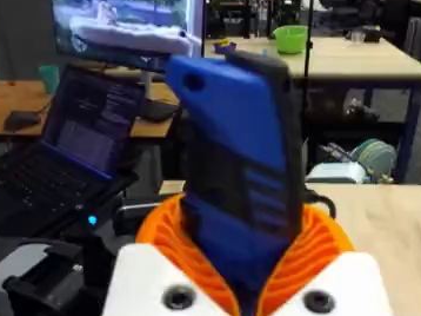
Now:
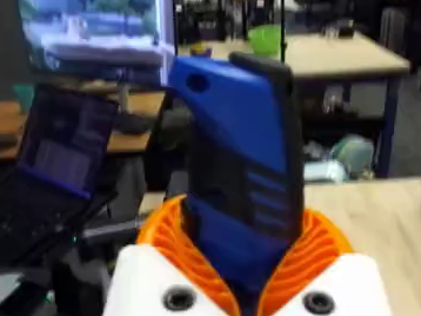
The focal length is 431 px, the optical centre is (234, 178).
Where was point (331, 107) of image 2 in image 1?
[351, 111]
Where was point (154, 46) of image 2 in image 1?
[181, 37]
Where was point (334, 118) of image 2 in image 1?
[354, 122]
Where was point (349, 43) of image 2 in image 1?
[374, 48]
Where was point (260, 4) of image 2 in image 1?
[287, 3]
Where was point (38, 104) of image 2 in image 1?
[64, 85]
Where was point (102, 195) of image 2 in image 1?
[124, 177]
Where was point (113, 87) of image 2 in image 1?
[138, 73]
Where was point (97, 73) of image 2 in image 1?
[122, 59]
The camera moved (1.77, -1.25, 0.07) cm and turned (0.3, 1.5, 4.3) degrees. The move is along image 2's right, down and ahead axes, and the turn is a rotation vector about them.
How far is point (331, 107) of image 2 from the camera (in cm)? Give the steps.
In image 1: (351, 111)
Lens distortion: small
Corrected for the turn = (351, 111) rotated by (-0.3, -1.5, -4.3) degrees = (334, 106)
Disparity in x = 334 − 331 = 3 px, too small to triangulate
Depth ≈ 257.4 cm
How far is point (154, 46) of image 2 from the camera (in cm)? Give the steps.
In image 1: (181, 37)
Lens distortion: small
Corrected for the turn = (181, 37) rotated by (-0.3, -1.5, -4.3) degrees = (159, 44)
Disparity in x = 159 − 154 = 5 px, too small to triangulate
Depth ≈ 139.9 cm
